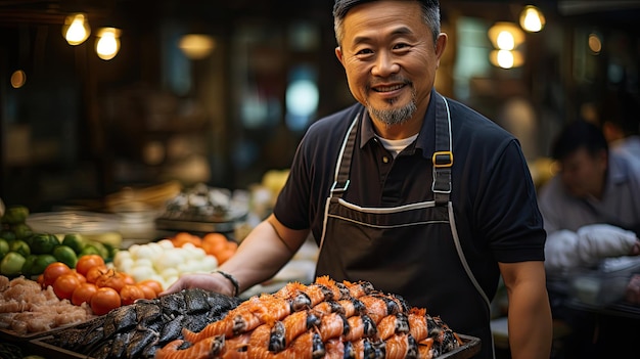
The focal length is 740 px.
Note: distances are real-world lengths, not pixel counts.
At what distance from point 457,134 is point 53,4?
1.72m

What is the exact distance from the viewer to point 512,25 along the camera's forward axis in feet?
19.7

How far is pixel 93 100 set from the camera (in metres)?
4.79

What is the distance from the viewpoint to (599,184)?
475 cm

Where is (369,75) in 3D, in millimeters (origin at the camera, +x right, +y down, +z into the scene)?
(160, -337, 2398)

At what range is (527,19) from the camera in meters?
5.21

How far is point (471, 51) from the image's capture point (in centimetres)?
988

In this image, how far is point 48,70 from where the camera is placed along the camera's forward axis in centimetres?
371

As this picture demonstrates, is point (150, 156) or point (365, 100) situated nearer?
point (365, 100)

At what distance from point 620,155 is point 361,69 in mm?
3156

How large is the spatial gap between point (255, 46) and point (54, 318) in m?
9.20

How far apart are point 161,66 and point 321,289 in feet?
28.9

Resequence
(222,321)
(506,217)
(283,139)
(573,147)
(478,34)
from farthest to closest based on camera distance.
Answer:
1. (283,139)
2. (478,34)
3. (573,147)
4. (506,217)
5. (222,321)

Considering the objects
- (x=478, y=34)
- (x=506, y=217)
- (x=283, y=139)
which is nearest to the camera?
(x=506, y=217)

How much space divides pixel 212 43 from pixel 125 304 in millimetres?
8578

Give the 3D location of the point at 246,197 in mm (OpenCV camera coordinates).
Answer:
(-546, 137, 5539)

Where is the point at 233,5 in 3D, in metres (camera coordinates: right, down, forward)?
(-1.00, -2.01, 8.57)

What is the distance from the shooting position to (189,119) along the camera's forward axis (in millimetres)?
10227

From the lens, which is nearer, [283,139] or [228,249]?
[228,249]

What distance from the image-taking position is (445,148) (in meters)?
2.48

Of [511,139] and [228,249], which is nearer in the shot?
[511,139]

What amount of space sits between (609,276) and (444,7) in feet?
7.67

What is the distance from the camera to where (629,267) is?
4.15m
